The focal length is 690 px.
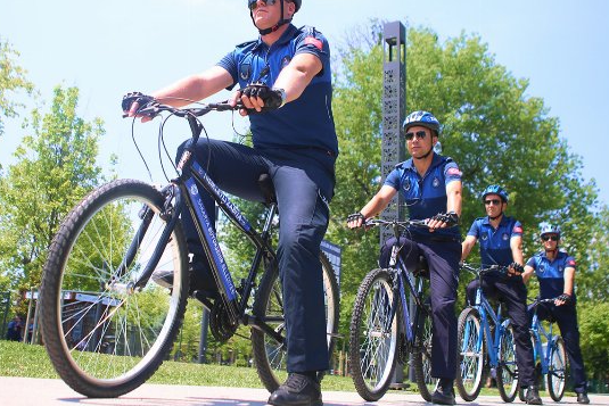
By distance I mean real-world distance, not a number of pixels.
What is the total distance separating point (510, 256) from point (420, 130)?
2.67m

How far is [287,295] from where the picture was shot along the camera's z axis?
3.58 m

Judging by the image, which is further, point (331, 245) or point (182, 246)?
point (331, 245)

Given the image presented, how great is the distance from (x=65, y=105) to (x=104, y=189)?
29.6m

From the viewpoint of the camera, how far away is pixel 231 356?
78479 mm

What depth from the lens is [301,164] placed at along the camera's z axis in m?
3.89

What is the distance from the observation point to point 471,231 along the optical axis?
8.19 meters

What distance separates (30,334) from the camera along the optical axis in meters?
28.5

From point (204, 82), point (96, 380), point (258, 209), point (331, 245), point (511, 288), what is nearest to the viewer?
point (96, 380)

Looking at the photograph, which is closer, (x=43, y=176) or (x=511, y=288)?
(x=511, y=288)

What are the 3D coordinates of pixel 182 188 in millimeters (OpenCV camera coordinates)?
(-631, -77, 3578)

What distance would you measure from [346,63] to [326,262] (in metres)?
25.4

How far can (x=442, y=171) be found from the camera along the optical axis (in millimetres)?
6066

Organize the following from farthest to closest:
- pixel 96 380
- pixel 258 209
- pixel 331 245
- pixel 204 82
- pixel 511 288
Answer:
pixel 258 209
pixel 331 245
pixel 511 288
pixel 204 82
pixel 96 380

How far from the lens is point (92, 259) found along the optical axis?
10.6 feet

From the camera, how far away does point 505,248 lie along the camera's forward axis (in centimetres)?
795

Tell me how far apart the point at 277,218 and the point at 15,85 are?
26977 millimetres

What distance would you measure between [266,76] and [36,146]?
28358 mm

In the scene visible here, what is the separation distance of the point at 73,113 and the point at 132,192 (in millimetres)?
29404

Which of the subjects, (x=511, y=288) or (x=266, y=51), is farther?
(x=511, y=288)

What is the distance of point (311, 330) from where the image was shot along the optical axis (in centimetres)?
355

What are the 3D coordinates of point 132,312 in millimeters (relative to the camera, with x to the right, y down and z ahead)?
(-854, 543, 3452)

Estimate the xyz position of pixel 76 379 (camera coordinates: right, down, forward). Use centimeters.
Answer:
(-100, 77, 305)
